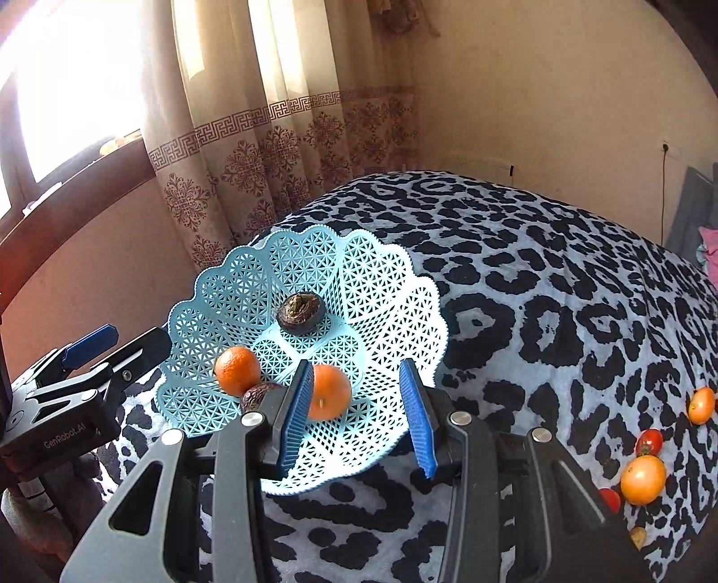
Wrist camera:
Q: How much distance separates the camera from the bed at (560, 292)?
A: Somewhere near 22.1 cm.
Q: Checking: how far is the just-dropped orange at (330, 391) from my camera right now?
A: Around 16.7 cm.
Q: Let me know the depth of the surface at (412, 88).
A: The camera is 118.8 cm from the surface at (412, 88).
